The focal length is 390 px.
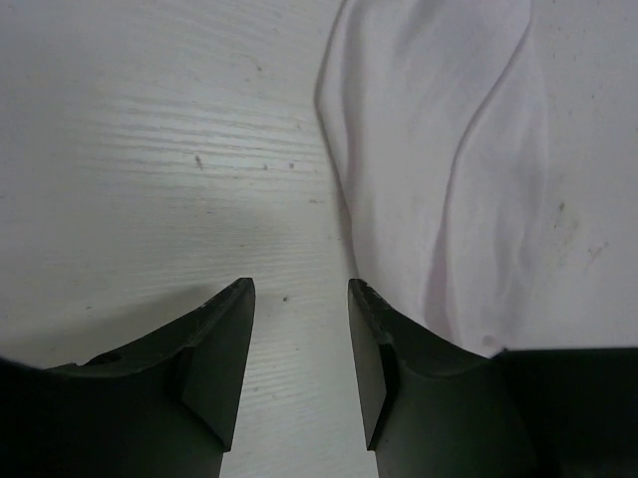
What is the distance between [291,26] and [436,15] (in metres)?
0.103

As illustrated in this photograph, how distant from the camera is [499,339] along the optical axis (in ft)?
0.939

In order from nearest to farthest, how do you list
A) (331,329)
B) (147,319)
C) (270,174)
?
(147,319)
(270,174)
(331,329)

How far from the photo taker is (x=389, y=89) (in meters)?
0.212

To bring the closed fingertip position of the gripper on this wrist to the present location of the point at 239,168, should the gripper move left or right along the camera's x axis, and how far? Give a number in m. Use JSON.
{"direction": "left", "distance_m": 0.027}

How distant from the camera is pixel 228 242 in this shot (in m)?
0.169

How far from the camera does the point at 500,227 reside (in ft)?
0.908

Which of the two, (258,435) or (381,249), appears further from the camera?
(381,249)

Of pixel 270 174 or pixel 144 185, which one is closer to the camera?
pixel 144 185

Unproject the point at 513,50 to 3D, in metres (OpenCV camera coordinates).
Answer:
(0.143, -0.137, 0.272)

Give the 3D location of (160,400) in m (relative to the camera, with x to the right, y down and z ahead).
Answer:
(-0.026, 0.027, 0.066)

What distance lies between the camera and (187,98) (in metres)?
0.156

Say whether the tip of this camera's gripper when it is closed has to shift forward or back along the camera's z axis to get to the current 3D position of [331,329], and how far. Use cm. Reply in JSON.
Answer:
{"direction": "forward", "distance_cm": 5.2}

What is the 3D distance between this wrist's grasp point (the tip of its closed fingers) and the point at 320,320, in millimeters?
54

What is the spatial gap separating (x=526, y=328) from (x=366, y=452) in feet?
0.562

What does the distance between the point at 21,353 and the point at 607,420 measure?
0.528 ft

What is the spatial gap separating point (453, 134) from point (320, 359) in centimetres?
15.9

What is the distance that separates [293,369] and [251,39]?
0.505 ft

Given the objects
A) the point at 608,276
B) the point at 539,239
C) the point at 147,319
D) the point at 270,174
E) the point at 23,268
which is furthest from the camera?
the point at 608,276

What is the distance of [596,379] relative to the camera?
0.032 metres

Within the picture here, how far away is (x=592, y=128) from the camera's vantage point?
0.344 m

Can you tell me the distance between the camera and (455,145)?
0.245 meters

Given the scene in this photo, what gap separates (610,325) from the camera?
1.286 feet

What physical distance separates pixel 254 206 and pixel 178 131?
0.144 ft

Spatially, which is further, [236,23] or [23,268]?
[236,23]

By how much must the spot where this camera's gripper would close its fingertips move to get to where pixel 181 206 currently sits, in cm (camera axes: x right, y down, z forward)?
(-4.8, -3.2, 0.8)

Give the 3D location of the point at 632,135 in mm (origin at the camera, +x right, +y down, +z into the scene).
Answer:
(326, -110, 391)
